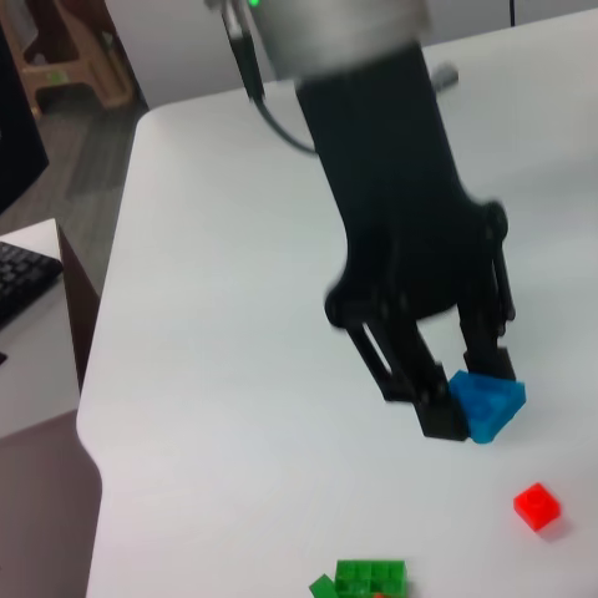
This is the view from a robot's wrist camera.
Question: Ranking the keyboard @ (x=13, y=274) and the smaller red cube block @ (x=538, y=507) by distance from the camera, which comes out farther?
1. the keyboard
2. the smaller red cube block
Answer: 1. the keyboard

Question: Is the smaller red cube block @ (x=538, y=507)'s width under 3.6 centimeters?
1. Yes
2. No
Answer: 1. Yes

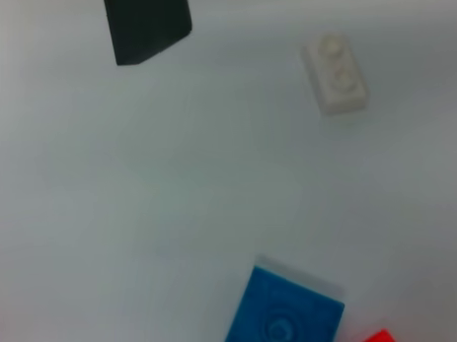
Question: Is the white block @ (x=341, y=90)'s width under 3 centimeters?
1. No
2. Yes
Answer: 2. Yes

